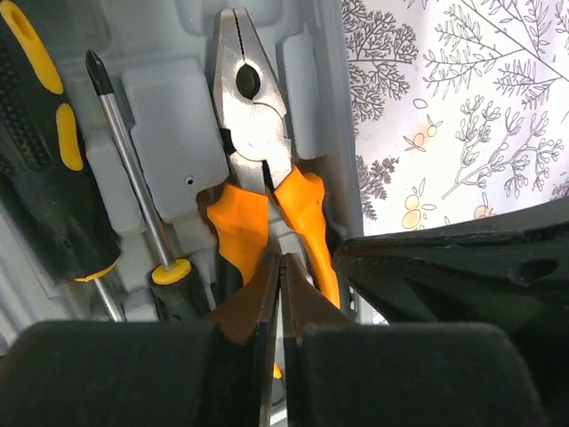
In the camera's view, should the gripper head right or left to get from the pliers at 250,107 to the slim screwdriver at 46,173? Left
Which edge of the slim screwdriver at 46,173, left or right as the camera sees it, should a person grab to hold it at the end farthest from the gripper? Left
If you cropped rows off the top of the photo one at a time, which of the pliers at 250,107 or the slim screwdriver at 46,173 would disappear first? The pliers
